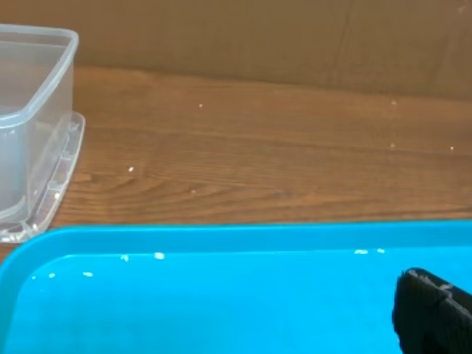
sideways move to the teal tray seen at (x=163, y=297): Left 17mm.
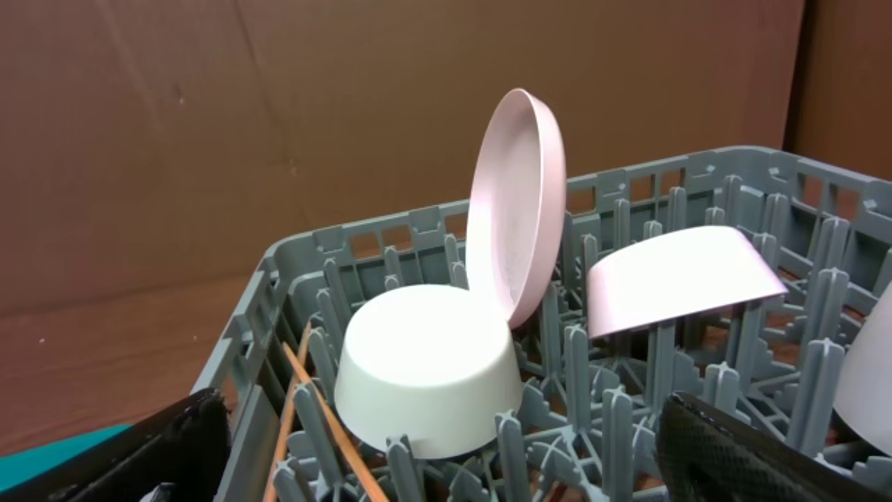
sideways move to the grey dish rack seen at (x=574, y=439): Right 82mm.
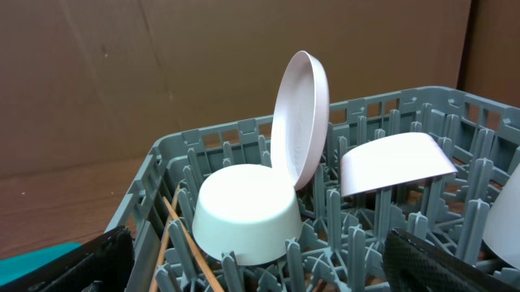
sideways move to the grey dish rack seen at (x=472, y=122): Right 312mm.
